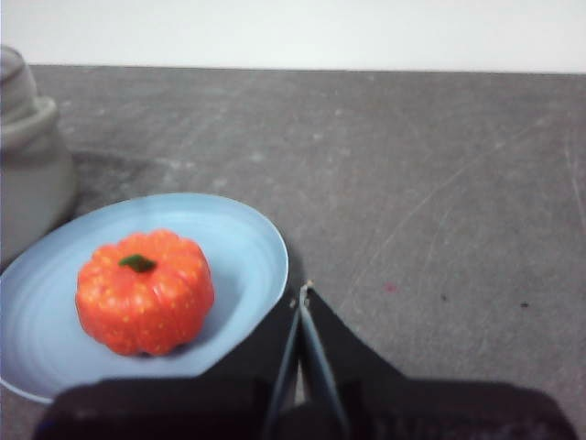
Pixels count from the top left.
From the lens, point x=261, y=38 is about 72.1 centimetres away.
The camera sees point x=22, y=225 at a depth of 30.1 centimetres.
In the comparison between point x=166, y=111 and point x=352, y=145, the closer to the camera is point x=352, y=145.
Taking depth into account, point x=261, y=38 and point x=352, y=145 are 35.2 centimetres apart.
As far as I can tell, point x=383, y=46 is 69.2 centimetres from the camera.
The estimated depth of point x=396, y=147 from the camera is 47.9 centimetres.
